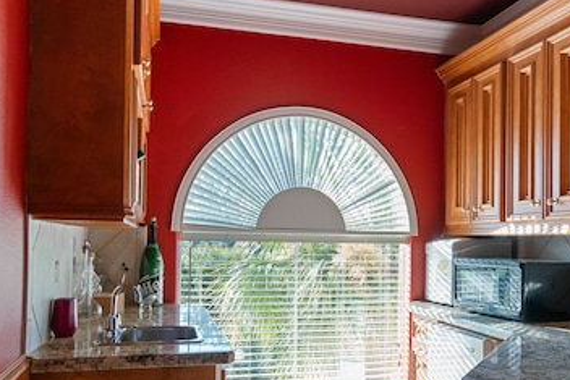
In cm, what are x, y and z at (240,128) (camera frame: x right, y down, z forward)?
(-27, -37, 336)

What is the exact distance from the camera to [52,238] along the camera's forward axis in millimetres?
2113

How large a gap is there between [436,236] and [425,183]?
37 cm

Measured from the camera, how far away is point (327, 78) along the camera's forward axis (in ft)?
11.6

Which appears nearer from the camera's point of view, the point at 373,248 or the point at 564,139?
the point at 564,139

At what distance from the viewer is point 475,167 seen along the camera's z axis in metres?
3.24

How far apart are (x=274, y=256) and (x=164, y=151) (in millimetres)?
931

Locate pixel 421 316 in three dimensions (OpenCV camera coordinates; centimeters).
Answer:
(85, 79, 326)

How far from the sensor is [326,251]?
3481 mm

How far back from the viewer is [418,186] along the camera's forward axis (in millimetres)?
3607

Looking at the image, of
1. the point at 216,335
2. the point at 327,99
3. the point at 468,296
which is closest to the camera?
the point at 216,335

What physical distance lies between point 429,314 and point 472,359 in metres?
0.57

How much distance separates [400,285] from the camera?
3.56m

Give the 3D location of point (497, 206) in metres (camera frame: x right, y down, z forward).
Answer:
(1.20, 0.09, 2.98)

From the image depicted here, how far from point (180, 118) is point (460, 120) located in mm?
1759

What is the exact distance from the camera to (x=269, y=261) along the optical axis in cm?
339

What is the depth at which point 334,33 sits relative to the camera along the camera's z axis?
352 centimetres

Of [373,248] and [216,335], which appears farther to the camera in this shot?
[373,248]

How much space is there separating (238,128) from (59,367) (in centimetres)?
196

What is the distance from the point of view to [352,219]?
3517 mm

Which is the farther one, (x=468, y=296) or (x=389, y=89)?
(x=389, y=89)

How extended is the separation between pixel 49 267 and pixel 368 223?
6.83 feet

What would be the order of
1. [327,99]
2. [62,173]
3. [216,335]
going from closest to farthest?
1. [62,173]
2. [216,335]
3. [327,99]
